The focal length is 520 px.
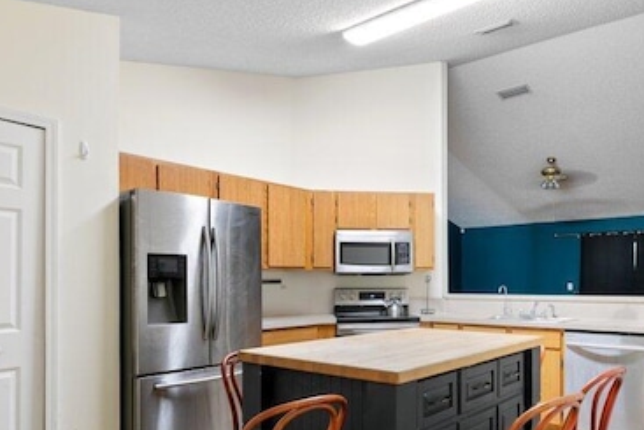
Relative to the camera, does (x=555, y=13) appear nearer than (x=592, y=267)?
Yes

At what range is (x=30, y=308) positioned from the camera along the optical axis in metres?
2.81

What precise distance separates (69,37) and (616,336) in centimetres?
385

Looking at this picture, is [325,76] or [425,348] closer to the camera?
[425,348]

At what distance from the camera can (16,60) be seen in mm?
2899

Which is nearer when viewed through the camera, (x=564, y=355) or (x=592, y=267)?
(x=564, y=355)

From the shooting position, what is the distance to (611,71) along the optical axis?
491cm

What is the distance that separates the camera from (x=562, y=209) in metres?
7.71

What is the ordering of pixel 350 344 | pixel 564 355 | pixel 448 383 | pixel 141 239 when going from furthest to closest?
pixel 564 355 → pixel 141 239 → pixel 350 344 → pixel 448 383

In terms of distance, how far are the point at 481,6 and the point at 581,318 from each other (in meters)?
2.62

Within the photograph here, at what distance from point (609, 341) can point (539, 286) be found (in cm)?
534

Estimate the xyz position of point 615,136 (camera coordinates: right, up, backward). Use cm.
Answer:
(339, 91, -575)

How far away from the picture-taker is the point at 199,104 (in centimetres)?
484

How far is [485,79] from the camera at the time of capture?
5.45 m

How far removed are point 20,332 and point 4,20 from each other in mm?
1538

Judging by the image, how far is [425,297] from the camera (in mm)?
4946

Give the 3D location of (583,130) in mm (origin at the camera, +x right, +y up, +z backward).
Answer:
(3040, 971, -5827)

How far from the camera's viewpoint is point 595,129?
5.73m

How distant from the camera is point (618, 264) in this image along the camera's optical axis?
7704mm

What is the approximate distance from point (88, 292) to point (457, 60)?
3.80 metres

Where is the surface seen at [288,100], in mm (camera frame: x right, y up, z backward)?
(-300, 1123, -5461)

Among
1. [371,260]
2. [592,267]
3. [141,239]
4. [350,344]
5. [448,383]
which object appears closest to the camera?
[448,383]

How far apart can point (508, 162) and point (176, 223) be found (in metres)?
5.02
